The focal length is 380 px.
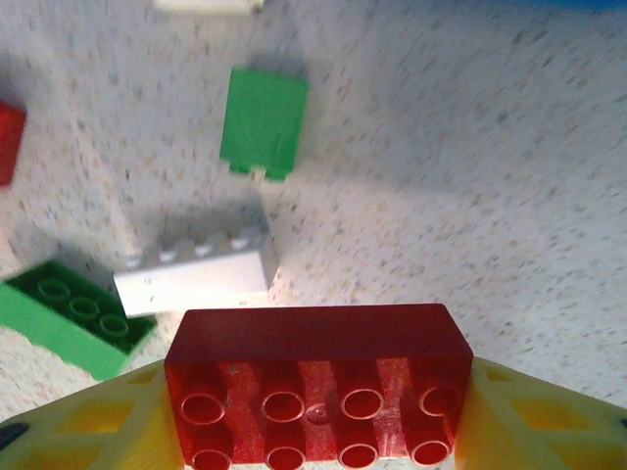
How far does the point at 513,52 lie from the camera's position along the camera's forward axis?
0.525 feet

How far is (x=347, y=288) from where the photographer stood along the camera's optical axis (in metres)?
0.190

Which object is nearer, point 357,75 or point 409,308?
point 409,308

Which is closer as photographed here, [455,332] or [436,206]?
[455,332]

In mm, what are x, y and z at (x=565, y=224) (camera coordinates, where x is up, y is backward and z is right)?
(7, -178, 117)

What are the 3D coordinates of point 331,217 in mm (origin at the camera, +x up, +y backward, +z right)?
(10, -181, 8)

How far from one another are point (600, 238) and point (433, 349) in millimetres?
150

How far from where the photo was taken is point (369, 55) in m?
0.163

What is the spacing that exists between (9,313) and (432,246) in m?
0.193

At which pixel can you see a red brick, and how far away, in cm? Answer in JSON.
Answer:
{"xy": [318, 378], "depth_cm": 7.7}

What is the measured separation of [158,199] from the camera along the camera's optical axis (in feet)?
0.598

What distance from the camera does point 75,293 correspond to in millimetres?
185

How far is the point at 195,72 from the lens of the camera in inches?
6.58

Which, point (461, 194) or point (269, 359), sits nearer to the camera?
point (269, 359)

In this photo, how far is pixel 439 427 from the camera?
0.084 m

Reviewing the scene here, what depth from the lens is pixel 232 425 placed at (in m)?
0.082

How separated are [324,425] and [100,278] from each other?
15.9cm

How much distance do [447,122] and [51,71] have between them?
0.178 metres

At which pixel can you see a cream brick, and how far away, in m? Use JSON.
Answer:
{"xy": [196, 279], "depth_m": 0.158}
